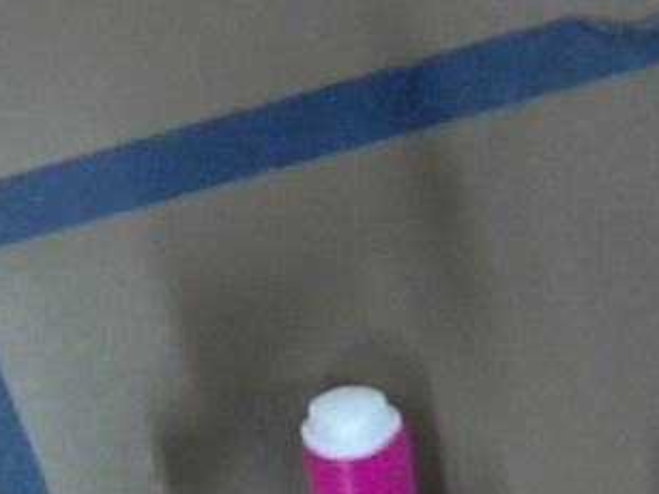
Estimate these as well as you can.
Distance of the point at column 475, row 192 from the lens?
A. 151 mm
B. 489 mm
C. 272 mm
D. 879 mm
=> A.
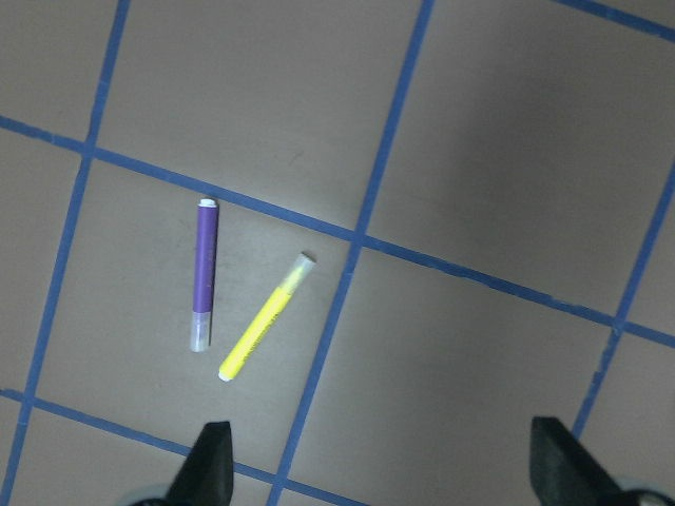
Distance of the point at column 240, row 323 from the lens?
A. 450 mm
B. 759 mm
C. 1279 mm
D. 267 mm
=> A.
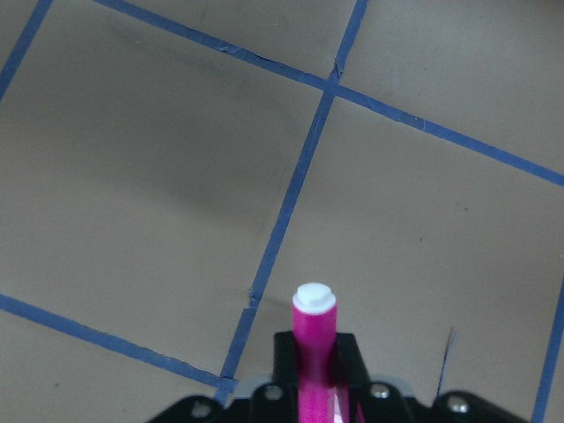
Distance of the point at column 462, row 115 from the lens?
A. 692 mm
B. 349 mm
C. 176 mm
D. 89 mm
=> B.
